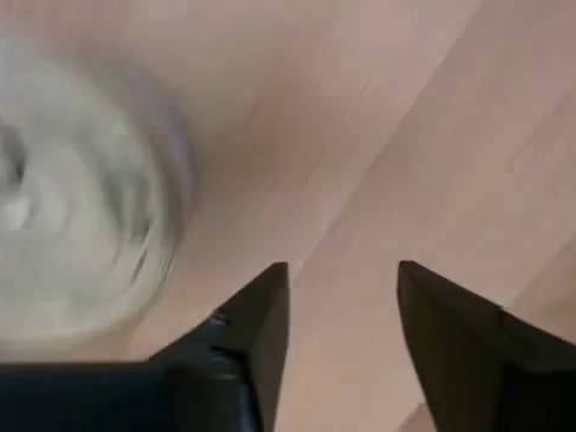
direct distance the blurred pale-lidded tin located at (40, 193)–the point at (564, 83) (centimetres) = 19.1
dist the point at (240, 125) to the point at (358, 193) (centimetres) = 5.0
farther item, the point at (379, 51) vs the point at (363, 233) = point at (363, 233)
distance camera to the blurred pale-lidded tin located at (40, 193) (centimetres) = 13.8
